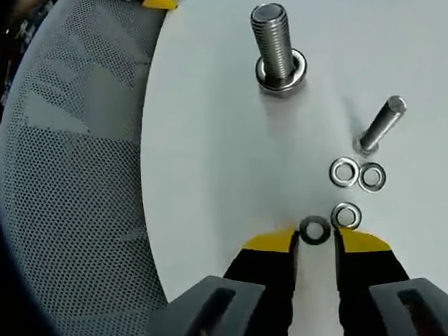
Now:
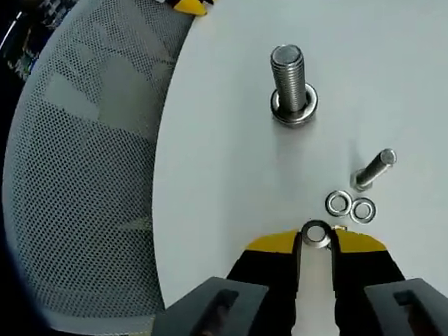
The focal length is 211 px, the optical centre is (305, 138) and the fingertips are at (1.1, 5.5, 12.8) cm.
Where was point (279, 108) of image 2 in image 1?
[266, 77]
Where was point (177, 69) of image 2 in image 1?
[154, 65]
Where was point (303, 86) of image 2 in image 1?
[289, 49]
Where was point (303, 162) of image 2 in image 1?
[298, 132]
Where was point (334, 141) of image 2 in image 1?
[329, 106]
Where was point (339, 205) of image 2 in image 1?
[345, 173]
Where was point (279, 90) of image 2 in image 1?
[263, 55]
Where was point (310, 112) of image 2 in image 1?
[299, 76]
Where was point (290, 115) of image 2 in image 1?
[278, 82]
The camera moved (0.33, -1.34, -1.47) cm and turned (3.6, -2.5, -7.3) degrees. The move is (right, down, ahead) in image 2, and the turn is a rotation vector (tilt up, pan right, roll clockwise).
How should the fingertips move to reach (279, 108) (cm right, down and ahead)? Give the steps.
In image 1: (266, 77)
Lens distortion: too large to triangulate
Depth by eye ≈ 15.8 cm
Right of the camera = (x - centre x) * depth / focal length = (279 - 305) * 15.8 / 211 = -1.9 cm
Down from the camera = (y - centre y) * depth / focal length = (108 - 138) * 15.8 / 211 = -2.2 cm
From the fingertips = (right, down, depth) - fingertips = (-1.9, -2.2, 15.8) - (1.1, 5.5, 12.8) = (-3.0, -7.7, 3.0) cm
Would closing now pinch that exact spot? no
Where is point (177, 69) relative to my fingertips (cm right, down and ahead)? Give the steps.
In image 1: (154, 65)
Lens distortion: too large to triangulate
Depth by eye ≈ 20.1 cm
Right of the camera ≈ -14.8 cm
Down from the camera ≈ -7.9 cm
From the fingertips = (right, down, depth) - fingertips = (-14.8, -7.9, 20.1) - (1.1, 5.5, 12.8) = (-15.9, -13.4, 7.3) cm
Would closing now pinch that exact spot? no
